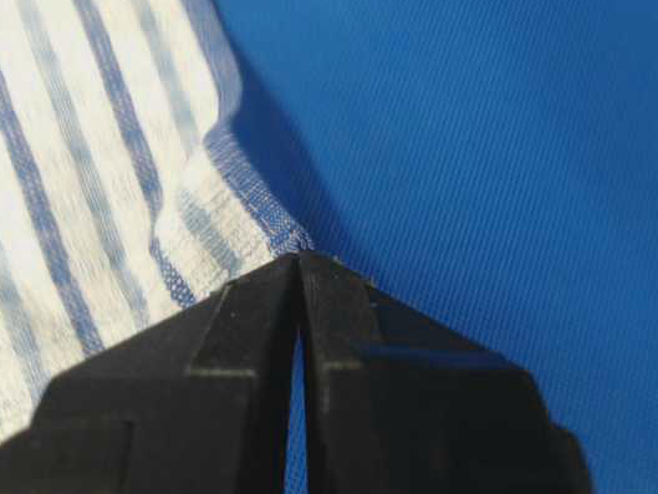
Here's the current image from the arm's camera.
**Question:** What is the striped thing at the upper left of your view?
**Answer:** a piece of striped cloth

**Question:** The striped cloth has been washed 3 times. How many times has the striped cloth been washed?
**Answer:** 3 times

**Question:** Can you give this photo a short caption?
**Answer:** Gripper at the edge of a striped cloth

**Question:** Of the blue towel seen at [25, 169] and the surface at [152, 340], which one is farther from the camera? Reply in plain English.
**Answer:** That would be the blue towel seen at [25, 169].

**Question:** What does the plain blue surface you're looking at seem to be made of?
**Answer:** fabric

